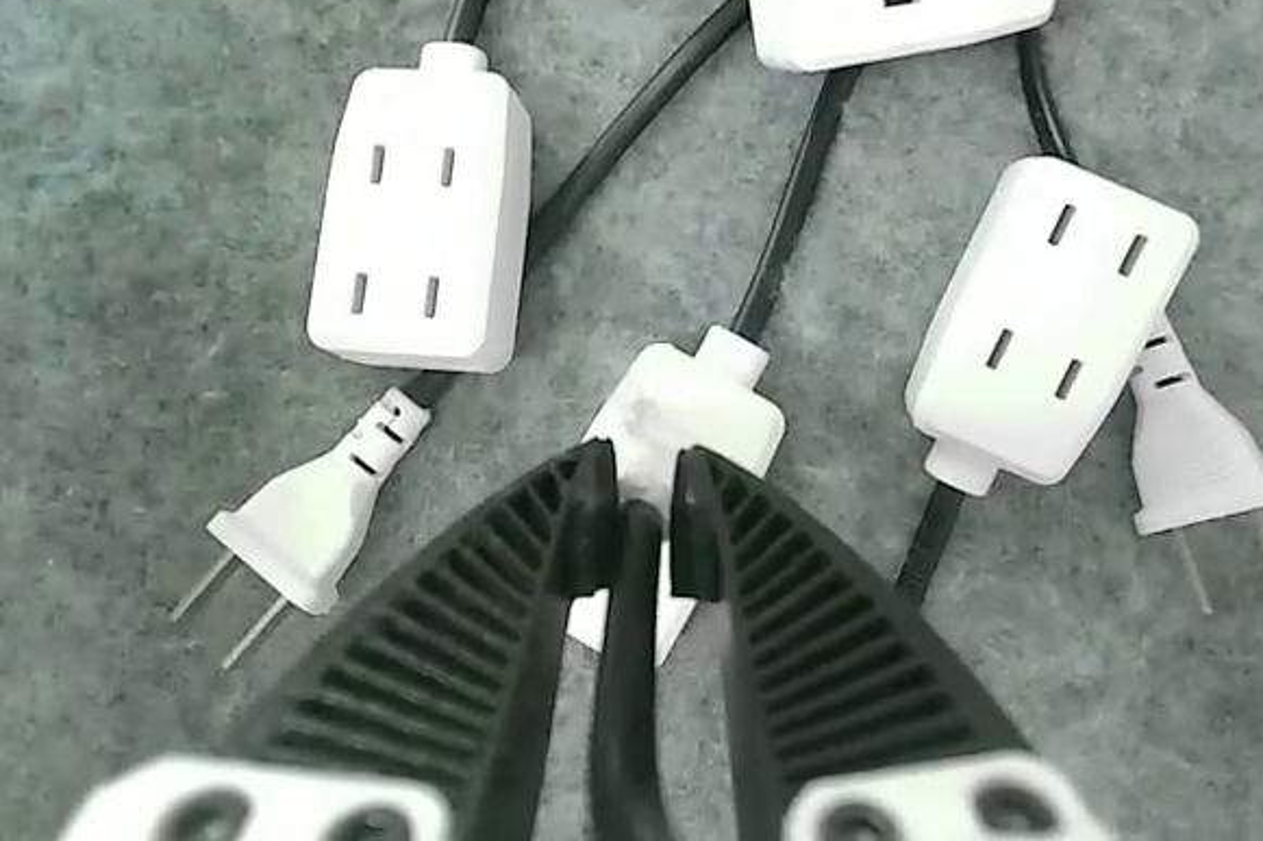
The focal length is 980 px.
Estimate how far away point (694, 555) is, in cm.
12.2
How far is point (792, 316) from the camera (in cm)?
17.7
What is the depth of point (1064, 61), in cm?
17.9
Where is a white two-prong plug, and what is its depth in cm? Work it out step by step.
Location: (296, 531)
Endpoints: (274, 478), (342, 574)
Apparent span = √((342 − 274)² + (574 − 478)²) = 118 px
Real span ≈ 2.0 cm
Distance = focal length × real span / apparent span = 980 × 2.0 / 118 = 16.6 cm
